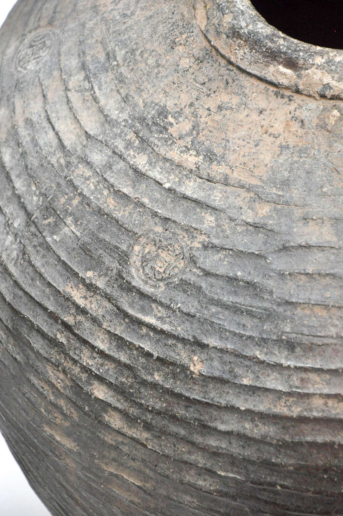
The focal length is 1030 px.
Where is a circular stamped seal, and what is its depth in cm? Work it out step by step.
Pixel: (158, 257)
Endpoints: (131, 260), (185, 254)
Apparent size = √((185 - 131)² + (260 - 254)²) = 54 px
True size ≈ 2.8 cm
Depth = focal length · true size / apparent size = 1030 · 2.8 / 54 = 53.4 cm
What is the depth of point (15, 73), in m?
0.60
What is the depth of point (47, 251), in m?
0.56
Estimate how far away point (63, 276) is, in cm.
54.9
